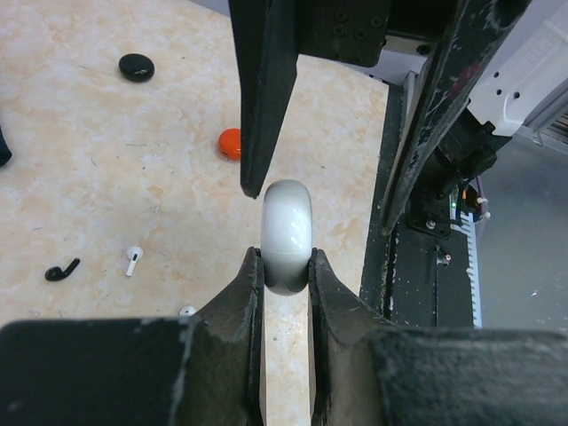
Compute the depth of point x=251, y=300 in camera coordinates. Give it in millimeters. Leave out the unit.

94

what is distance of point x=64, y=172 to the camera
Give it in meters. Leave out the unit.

0.401

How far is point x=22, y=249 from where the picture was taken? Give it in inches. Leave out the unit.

13.6

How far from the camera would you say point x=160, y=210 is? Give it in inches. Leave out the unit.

16.1

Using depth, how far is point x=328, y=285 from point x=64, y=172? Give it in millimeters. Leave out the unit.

409

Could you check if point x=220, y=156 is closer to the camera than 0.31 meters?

no

